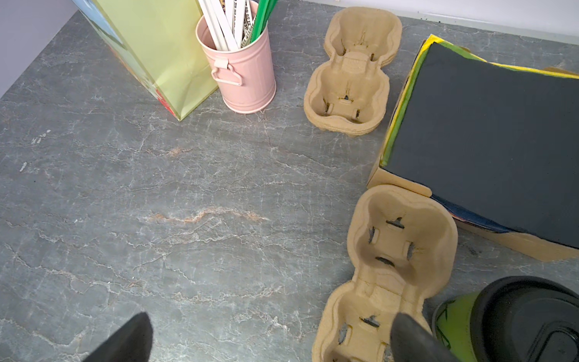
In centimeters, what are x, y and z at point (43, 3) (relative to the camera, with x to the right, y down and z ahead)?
(-56.4, -38.0, 54.9)

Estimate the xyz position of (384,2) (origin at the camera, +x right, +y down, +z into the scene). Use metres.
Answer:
(0.177, -0.316, 0.507)

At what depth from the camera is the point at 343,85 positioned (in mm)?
388

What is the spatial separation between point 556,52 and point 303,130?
1.302 ft

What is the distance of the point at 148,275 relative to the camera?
1.085ft

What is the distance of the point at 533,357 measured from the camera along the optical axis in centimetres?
18.3

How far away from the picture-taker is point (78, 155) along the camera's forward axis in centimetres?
41.0

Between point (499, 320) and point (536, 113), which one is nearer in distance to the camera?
point (499, 320)

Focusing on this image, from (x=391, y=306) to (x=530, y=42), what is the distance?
0.450 m

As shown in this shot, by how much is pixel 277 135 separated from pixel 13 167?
458mm

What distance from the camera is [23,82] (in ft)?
1.590

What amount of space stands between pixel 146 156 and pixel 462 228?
0.455m

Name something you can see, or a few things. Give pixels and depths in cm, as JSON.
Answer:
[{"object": "grey table", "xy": [176, 219], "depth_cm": 35.7}]

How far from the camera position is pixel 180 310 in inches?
12.32

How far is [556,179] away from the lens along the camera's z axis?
29.8 centimetres

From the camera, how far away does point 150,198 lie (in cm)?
37.2

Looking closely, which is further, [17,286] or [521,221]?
[17,286]

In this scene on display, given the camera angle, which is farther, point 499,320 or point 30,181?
point 30,181
